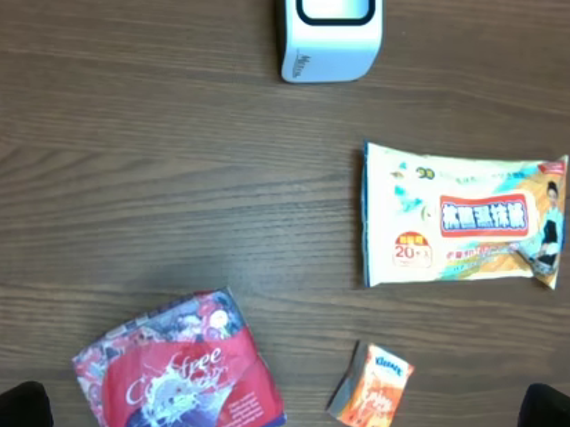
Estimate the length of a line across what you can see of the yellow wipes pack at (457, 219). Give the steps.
True size: about 19.6 cm
Edge pixels: (363, 214), (563, 225)
Apparent size = sqrt((563 - 363)^2 + (225 - 214)^2) = 200 px
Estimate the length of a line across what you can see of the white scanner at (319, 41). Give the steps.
True size: about 9.1 cm
Edge pixels: (280, 41), (380, 41)
Apparent size = 380 - 280 = 100 px
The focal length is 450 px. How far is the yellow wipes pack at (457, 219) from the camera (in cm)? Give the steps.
Depth = focal length * true size / apparent size = 450 * 19.6 / 200 = 44.1 cm
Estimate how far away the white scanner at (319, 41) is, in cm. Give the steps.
Depth = focal length * true size / apparent size = 450 * 9.1 / 100 = 41.0 cm
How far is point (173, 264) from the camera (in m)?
0.410
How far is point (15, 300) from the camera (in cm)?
38.4
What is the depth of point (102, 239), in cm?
40.2
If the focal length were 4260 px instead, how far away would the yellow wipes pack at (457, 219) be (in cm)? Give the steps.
Depth = focal length * true size / apparent size = 4260 * 19.6 / 200 = 417.5 cm
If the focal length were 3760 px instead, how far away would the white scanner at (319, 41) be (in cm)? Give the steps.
Depth = focal length * true size / apparent size = 3760 * 9.1 / 100 = 342.2 cm
